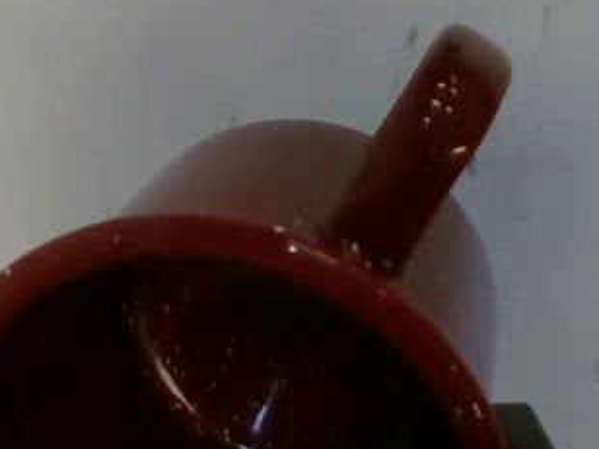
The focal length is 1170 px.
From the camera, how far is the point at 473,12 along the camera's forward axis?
0.985 feet

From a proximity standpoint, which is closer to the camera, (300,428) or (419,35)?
(300,428)

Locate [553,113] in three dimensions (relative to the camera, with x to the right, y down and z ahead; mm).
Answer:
(62, -27, 293)

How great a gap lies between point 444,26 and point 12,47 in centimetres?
12.3

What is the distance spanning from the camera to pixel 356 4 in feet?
1.012

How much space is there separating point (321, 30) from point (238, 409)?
0.119 metres

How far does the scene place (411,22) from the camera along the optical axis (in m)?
0.304

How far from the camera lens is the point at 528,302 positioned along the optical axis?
29.1 centimetres

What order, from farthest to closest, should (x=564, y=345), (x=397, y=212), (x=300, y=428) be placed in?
(x=564, y=345)
(x=300, y=428)
(x=397, y=212)

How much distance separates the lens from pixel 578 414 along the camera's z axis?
0.286 m

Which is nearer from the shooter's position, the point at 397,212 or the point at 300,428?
the point at 397,212

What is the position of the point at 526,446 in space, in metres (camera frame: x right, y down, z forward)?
(0.031, 0.031, 0.163)

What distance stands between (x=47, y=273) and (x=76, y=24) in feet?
0.620

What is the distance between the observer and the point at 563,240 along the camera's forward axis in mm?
290

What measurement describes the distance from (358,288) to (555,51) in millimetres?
166

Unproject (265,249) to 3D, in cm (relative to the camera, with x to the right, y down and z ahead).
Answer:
(-0.4, 0.3, 14.7)

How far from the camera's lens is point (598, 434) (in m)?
0.285

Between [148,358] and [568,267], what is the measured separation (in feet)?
0.377

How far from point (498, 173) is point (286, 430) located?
9.8 centimetres

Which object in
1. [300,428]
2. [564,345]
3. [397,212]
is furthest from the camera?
[564,345]

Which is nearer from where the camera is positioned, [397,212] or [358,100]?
[397,212]

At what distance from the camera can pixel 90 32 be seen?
1.082 feet

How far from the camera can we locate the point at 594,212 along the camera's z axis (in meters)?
0.289
